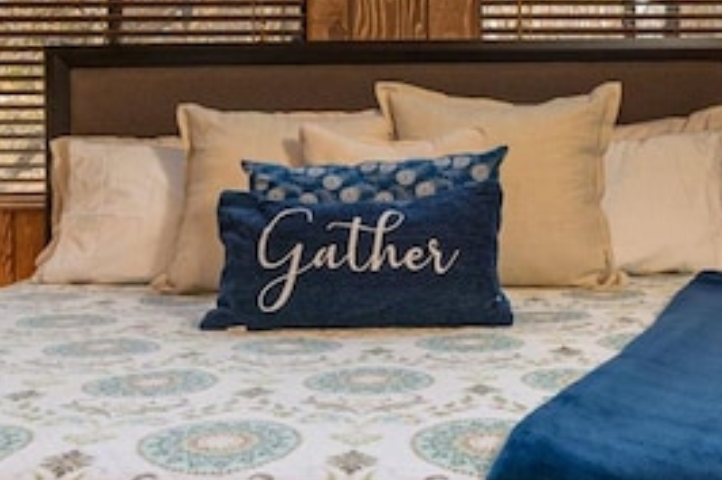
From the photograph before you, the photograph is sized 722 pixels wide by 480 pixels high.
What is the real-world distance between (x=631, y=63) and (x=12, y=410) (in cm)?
208

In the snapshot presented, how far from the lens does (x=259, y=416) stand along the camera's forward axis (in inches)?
55.3

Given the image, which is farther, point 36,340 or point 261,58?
point 261,58

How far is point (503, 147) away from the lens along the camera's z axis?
91.8 inches

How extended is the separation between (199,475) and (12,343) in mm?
797

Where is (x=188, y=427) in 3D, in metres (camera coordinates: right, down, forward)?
(-0.20, 0.22, 1.36)

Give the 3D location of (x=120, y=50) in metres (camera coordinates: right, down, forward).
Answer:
(-0.66, -0.52, 3.09)

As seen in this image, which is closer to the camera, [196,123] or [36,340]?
[36,340]

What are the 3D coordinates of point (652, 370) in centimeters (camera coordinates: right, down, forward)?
(39, 17, 153)

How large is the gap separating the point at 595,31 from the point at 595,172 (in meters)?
0.82

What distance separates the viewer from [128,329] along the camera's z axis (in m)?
2.03

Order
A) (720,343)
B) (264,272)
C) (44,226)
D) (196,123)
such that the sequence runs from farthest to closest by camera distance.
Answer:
(44,226)
(196,123)
(264,272)
(720,343)

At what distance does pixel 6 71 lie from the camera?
3.27m

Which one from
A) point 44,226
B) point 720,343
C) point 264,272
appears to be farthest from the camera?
point 44,226

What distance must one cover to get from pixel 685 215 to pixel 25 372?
5.33 ft

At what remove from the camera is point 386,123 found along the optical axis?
106 inches

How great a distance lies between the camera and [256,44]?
3060mm

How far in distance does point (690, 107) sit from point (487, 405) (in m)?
1.82

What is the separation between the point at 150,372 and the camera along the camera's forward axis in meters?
1.65

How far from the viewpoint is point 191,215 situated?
8.09 ft

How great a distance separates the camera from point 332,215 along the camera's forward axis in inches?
82.2

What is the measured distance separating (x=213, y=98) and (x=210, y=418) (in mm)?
1778

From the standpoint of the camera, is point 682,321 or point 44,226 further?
point 44,226
